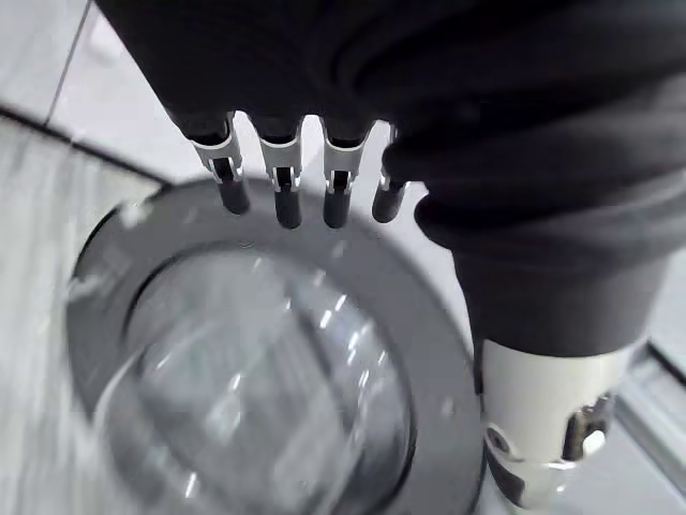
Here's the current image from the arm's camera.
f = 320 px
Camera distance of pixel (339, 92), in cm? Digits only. 6.6
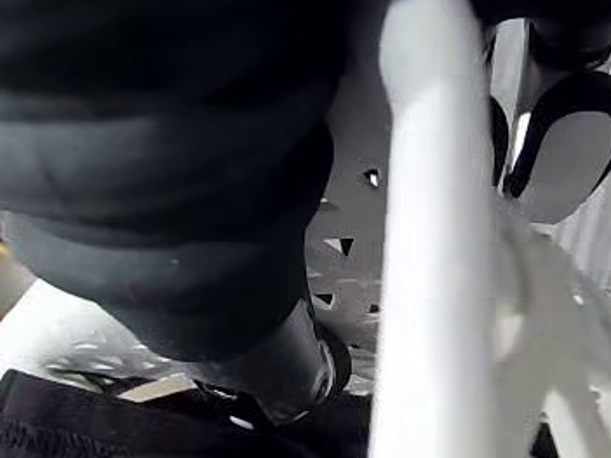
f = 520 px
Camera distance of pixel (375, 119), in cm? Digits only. 7.2
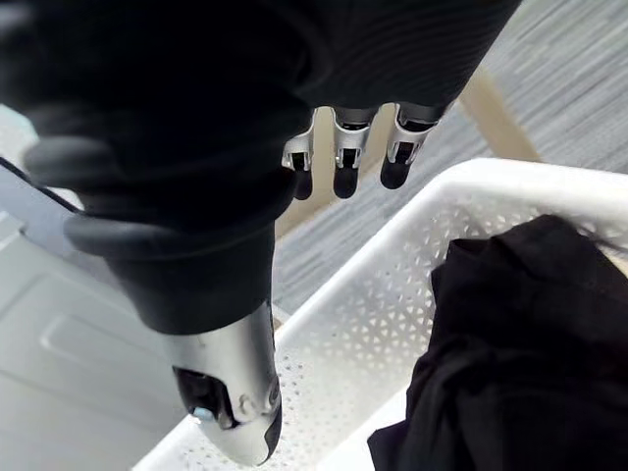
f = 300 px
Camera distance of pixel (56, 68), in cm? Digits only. 3.8
